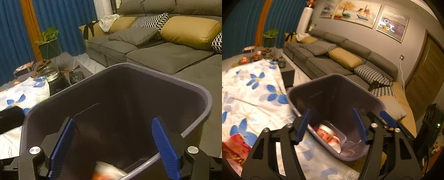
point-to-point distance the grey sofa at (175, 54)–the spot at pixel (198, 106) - 112 cm.
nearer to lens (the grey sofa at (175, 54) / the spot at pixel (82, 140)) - The spot at pixel (82, 140).
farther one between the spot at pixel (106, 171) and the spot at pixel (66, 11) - The spot at pixel (66, 11).
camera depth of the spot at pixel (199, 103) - 16 cm.
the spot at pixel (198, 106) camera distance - 16 cm.
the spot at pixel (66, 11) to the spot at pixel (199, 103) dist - 329 cm.
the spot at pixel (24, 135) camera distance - 20 cm.
